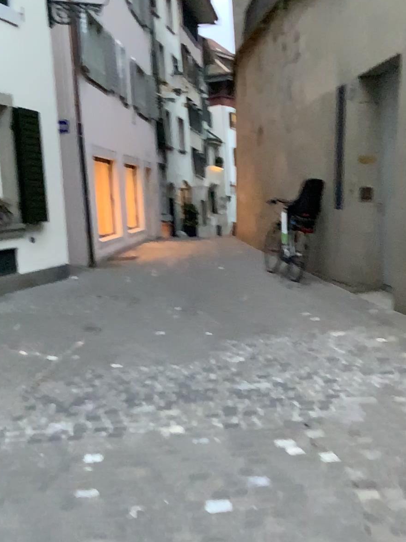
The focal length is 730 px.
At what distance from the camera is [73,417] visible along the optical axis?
4538 mm

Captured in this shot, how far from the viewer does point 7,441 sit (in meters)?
4.18

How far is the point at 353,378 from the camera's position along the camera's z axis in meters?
4.81

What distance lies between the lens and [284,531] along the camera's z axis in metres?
2.74

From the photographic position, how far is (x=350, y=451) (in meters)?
3.51

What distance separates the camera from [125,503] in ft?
10.3

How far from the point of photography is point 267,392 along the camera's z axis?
15.4ft

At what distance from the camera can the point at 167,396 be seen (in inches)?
191

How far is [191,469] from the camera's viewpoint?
3486 millimetres
